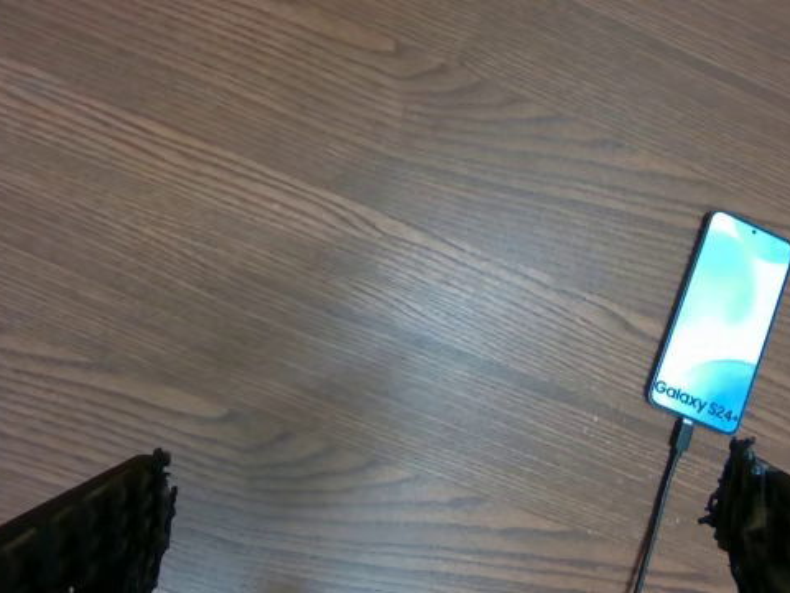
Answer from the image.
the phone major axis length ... 6.1 inches
